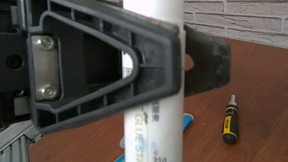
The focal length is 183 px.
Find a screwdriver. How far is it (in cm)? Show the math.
Position in the image: (230, 123)
Edge pixels: (230, 98), (230, 144)
Apparent span = 144 - 98 = 46 px
Physical span ≈ 9.9 cm
Depth = focal length × physical span / apparent span = 183 × 9.9 / 46 = 39.4 cm
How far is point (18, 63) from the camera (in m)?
0.09
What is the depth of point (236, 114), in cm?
38.7
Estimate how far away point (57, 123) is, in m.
0.08
